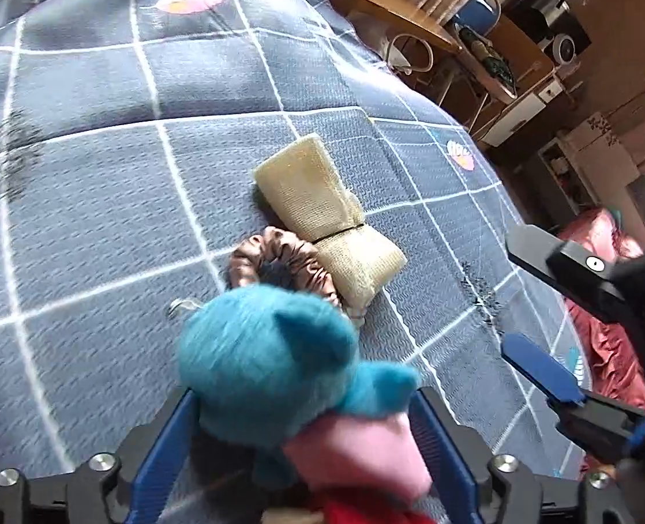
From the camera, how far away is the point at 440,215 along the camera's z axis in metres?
0.328

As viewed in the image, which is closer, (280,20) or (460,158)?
(280,20)

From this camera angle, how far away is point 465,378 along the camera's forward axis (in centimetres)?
24.2

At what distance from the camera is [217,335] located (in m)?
0.108

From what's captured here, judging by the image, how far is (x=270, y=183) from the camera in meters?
0.214

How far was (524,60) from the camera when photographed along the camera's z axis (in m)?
1.470

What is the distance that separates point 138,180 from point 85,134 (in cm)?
5.2

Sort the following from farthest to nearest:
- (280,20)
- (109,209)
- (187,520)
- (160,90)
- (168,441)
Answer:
(280,20)
(160,90)
(109,209)
(187,520)
(168,441)

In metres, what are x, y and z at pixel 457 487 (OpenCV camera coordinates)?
(0.035, 0.056, 0.071)

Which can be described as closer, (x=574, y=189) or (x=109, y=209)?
(x=109, y=209)

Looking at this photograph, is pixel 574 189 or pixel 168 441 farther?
pixel 574 189

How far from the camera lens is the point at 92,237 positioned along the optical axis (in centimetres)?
15.4

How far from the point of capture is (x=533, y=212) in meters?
2.131

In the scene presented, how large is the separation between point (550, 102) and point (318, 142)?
2.426 m

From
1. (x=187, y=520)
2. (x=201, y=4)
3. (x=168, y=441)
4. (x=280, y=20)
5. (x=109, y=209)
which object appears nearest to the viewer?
(x=168, y=441)

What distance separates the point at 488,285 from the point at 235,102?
10.96 inches

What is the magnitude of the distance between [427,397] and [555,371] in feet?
0.370

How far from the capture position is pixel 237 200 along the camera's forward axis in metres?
0.213

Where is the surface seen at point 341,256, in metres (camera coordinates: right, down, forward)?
(0.011, -0.003, 0.206)

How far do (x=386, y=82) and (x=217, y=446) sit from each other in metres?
0.483

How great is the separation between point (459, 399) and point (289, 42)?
356 mm

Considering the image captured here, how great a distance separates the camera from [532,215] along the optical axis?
6.866ft

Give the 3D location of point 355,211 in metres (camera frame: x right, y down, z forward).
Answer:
(0.021, -0.032, 0.224)
